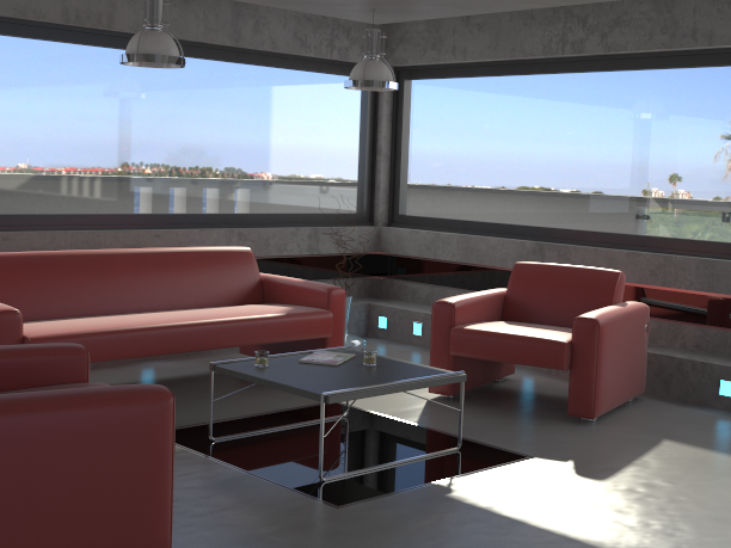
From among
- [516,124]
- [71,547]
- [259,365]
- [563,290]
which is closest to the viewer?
[71,547]

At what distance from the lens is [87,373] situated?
4807 mm

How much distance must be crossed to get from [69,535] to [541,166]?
5865mm

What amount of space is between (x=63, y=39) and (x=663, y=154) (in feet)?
14.8

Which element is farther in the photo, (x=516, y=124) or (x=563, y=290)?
(x=516, y=124)

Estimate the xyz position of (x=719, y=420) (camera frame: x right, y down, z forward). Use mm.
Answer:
(2258, 936, 6721)

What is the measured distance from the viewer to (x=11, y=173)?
7.63 m

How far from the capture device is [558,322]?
23.9ft

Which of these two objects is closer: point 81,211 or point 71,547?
point 71,547

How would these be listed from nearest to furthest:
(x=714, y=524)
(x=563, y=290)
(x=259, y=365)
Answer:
(x=714, y=524), (x=259, y=365), (x=563, y=290)

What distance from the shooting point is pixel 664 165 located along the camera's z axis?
26.0 feet

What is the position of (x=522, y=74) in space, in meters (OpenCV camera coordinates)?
(1.32, -1.67, 8.86)

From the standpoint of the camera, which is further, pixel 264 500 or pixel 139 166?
pixel 139 166

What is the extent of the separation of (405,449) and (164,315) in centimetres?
196

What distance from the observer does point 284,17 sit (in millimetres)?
8957

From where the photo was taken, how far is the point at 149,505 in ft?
13.0

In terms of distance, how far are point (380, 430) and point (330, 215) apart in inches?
149

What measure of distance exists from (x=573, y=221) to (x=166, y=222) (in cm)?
328

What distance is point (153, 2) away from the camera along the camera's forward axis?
628 cm

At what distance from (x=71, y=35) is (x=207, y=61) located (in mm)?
1235

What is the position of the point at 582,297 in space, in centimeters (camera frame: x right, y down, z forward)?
(149, 16, 724)

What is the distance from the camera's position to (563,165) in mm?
8610

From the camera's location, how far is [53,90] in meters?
7.78
